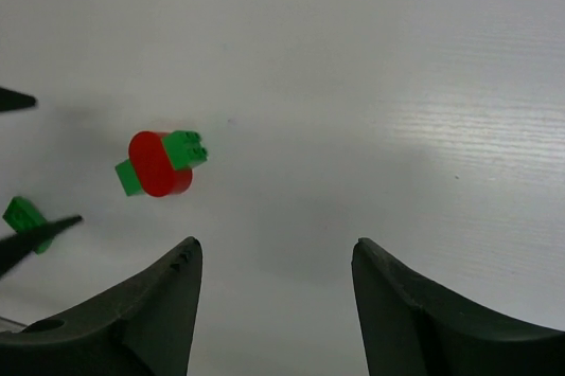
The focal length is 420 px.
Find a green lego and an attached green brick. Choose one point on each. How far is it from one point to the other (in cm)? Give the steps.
Green lego: pixel (186, 151), depth ≈ 36.9 cm
Attached green brick: pixel (23, 216), depth ≈ 46.0 cm
Gap across the image ≈ 21.3 cm
Depth gap = 46.0 − 36.9 = 9.1 cm
Straight-line distance = √(gap across the image² + depth gap²) = √(21.3² + 9.1²) = 23.2 cm
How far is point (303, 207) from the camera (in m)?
0.37
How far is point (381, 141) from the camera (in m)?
0.34
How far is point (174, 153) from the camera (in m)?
0.37
